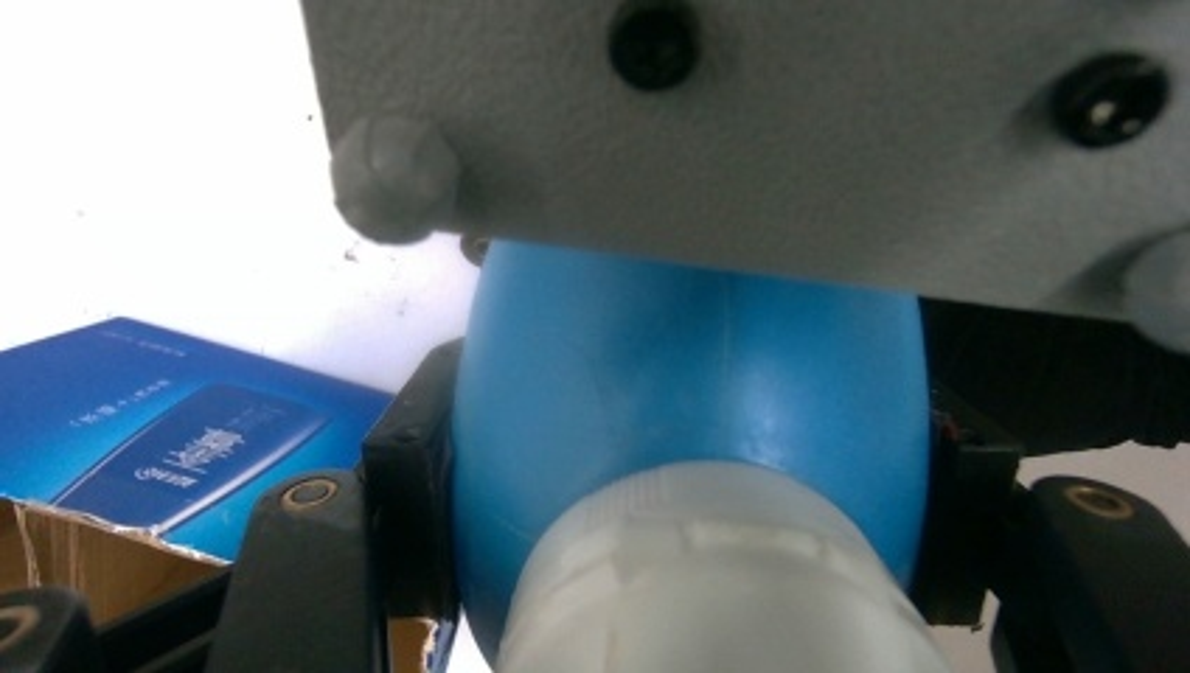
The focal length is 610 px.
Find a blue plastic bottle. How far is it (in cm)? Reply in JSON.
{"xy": [646, 365], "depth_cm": 6.5}
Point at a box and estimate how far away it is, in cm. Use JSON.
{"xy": [158, 424], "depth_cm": 27.4}
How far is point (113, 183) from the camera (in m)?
0.34
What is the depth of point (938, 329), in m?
0.45
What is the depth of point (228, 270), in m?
0.35
